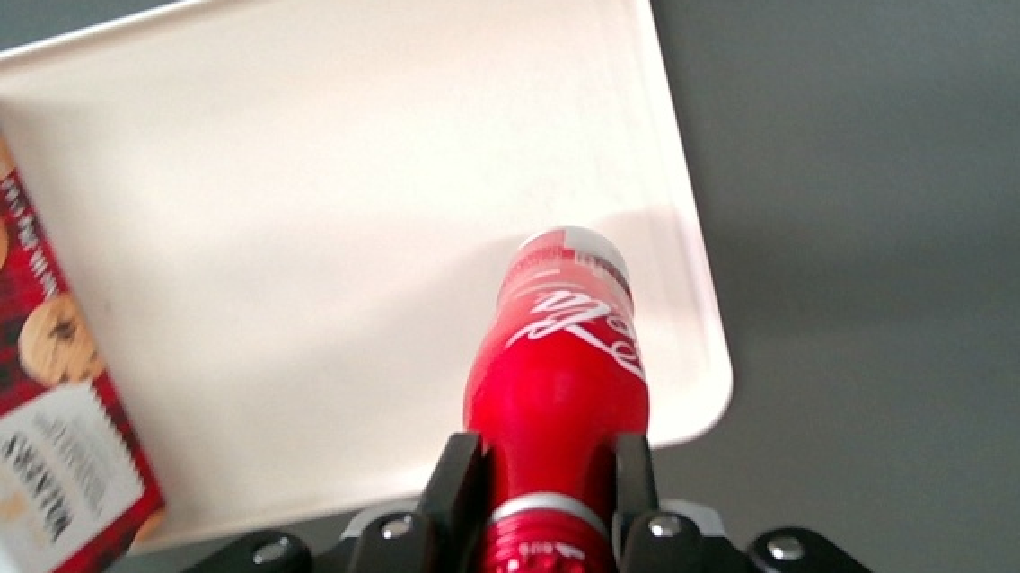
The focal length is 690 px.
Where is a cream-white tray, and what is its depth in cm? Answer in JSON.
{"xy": [290, 171], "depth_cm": 32.0}
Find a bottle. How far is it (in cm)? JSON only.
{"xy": [557, 385], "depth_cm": 14.5}
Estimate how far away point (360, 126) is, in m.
0.314
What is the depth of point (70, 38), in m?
0.309
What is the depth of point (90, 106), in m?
0.316
